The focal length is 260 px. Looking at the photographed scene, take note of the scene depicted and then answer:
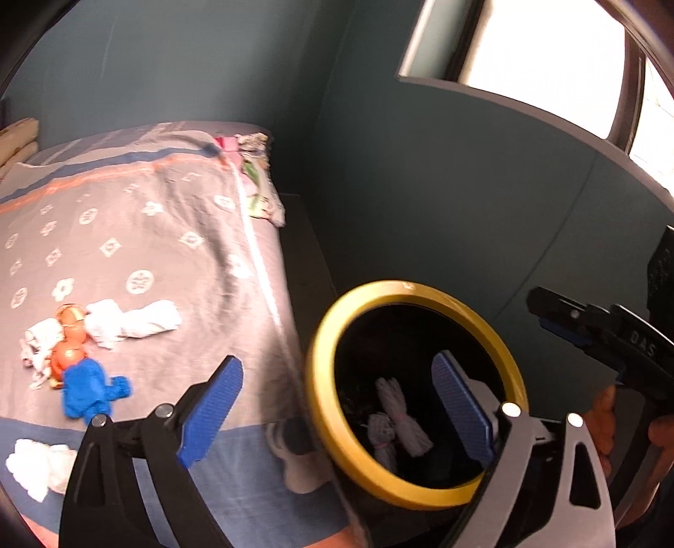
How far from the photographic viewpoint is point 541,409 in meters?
0.289

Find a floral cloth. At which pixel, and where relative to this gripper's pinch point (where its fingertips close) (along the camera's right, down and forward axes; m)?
(259,185), offset (-0.187, -0.279, 0.441)

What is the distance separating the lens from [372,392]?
1.311ft

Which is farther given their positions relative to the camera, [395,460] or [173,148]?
[173,148]

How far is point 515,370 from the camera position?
0.267 metres

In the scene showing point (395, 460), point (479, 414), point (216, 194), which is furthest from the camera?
point (216, 194)

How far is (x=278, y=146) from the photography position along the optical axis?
1415 mm

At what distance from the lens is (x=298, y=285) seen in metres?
1.072

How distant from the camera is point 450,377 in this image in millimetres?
95

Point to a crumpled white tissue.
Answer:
(135, 322)

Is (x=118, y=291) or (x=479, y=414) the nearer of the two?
(x=479, y=414)

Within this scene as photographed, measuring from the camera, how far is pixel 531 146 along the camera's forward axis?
0.298 m

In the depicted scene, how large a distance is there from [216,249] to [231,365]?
31.4cm

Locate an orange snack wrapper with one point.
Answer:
(70,342)

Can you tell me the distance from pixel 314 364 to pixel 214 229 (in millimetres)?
298

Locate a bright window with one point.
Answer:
(547,55)

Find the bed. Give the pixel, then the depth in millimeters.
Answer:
(177, 235), 372 millimeters

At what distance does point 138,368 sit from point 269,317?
0.178 m

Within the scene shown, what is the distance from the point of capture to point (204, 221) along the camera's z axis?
0.397 metres

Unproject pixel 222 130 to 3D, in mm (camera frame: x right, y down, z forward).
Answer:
(-562, -768, 1010)

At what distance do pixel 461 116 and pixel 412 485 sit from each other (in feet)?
2.103

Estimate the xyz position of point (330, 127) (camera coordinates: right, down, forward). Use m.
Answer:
(-0.036, -0.846, 1.185)
